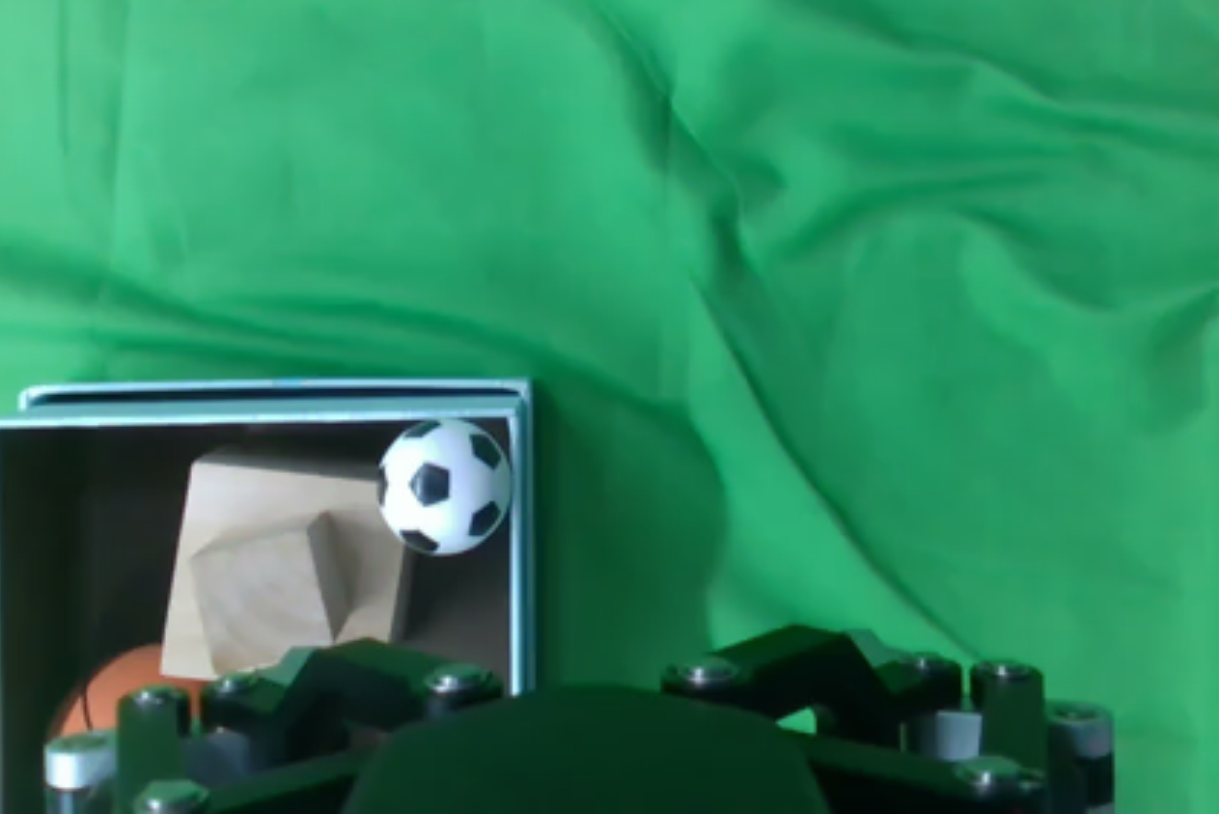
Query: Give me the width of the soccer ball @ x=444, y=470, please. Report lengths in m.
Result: roughly 0.03 m
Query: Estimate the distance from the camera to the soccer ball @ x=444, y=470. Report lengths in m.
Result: roughly 0.33 m
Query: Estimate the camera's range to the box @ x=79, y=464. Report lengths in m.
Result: roughly 0.41 m
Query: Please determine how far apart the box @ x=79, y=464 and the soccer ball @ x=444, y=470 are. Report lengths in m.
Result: roughly 0.15 m
